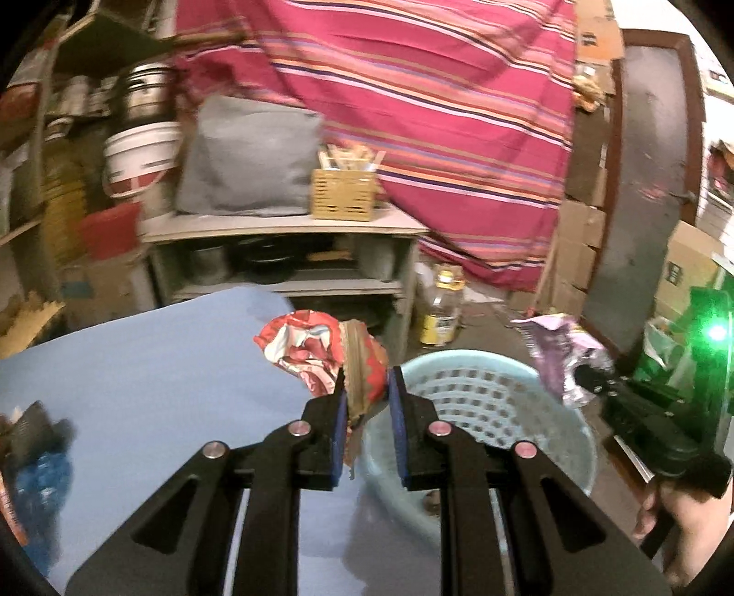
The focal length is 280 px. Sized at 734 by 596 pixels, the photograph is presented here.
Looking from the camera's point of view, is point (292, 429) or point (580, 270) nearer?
point (292, 429)

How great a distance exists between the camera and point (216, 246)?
75.9 cm

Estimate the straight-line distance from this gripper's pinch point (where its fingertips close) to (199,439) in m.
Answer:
0.21

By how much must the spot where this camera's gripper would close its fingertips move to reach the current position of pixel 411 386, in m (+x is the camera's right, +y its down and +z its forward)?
(0.052, 0.066, 0.190)

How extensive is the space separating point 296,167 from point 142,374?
2.011 ft

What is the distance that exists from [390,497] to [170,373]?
290mm

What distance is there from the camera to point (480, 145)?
974 millimetres

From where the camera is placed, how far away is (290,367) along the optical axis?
136mm

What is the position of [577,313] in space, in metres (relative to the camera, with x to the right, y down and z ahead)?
(1.234, 0.076, 1.326)

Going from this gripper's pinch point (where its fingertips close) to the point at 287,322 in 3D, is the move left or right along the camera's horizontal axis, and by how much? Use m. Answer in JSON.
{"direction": "left", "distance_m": 0.042}

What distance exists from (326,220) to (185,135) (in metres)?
0.68

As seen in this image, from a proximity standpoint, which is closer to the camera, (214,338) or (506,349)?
(214,338)

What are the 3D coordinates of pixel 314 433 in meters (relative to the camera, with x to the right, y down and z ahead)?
(-0.015, 0.039, 0.075)

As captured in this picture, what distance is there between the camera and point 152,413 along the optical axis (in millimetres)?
226

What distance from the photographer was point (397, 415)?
9.0cm

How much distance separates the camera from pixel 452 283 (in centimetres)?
104.2

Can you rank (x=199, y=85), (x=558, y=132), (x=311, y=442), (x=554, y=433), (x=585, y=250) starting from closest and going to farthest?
1. (x=311, y=442)
2. (x=554, y=433)
3. (x=199, y=85)
4. (x=558, y=132)
5. (x=585, y=250)

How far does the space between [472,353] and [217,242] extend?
783 mm

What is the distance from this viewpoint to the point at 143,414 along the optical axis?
0.729ft

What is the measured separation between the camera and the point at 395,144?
92.1 centimetres

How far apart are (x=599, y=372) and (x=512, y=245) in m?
1.27

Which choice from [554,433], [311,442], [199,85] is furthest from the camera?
[199,85]

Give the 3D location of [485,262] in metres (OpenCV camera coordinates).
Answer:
(0.571, -0.183, 1.279)

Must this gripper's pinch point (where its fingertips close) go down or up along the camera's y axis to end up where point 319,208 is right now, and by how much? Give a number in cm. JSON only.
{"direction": "up", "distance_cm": 27.4}

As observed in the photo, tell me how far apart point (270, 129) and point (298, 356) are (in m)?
0.72

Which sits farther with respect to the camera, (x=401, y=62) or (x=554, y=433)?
(x=401, y=62)

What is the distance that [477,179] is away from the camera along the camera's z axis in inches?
41.20
